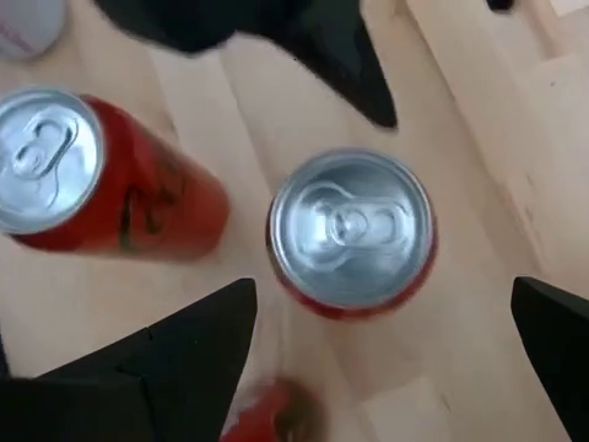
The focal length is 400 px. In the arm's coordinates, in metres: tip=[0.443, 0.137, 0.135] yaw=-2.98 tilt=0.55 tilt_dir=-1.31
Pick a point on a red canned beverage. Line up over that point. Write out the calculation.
Red canned beverage: at (276, 415)
Going straight down, the gripper lands at: (387, 292)
Gap right in the image ≈ -0.051 m
Gap up in the image ≈ -0.056 m
Image right, in the arm's axes = (cos(yaw), sin(yaw)) = (cos(-2.98), sin(-2.98)) = (-0.987, -0.161)
Image up, in the arm's axes = (-sin(yaw), cos(yaw)) = (0.161, -0.987)
Move = gap right × image right + gap up × image up = -0.051 × (-0.987, -0.161) + (-0.056) × (0.161, -0.987) = (0.041, 0.063) m
Target = tip + move = (0.443, 0.137) + (0.041, 0.063) = (0.484, 0.200) m
Distance to move = √(0.041² + 0.063²) = 0.075 m
Lined up before the move (within 0.02 m)? 0.075 ≥ 0.02, so no
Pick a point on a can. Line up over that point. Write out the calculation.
Can: at (352, 240)
Going straight down, the gripper lands at: (387, 292)
Gap right in the image ≈ -0.011 m
Gap up in the image ≈ 0.017 m
Image right, in the arm's axes = (cos(yaw), sin(yaw)) = (cos(-2.98), sin(-2.98)) = (-0.987, -0.161)
Image up, in the arm's axes = (-sin(yaw), cos(yaw)) = (0.161, -0.987)
Move = gap right × image right + gap up × image up = -0.011 × (-0.987, -0.161) + 0.017 × (0.161, -0.987) = (0.014, -0.015) m
Target = tip + move = (0.443, 0.137) + (0.014, -0.015) = (0.457, 0.122) m
Distance to move = √(0.014² + (-0.015)²) = 0.021 m
Lined up before the move (within 0.02 m)? 0.021 ≥ 0.02, so no
